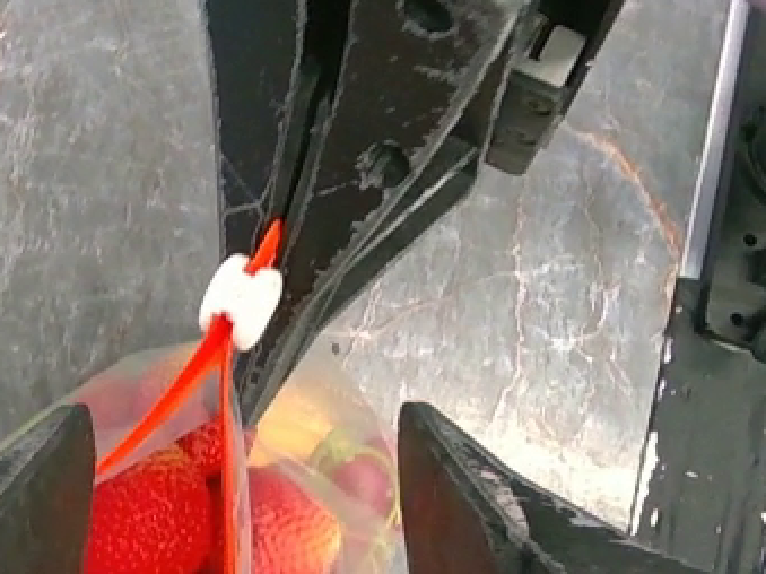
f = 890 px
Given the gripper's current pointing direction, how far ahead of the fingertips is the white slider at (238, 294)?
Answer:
1.1in.
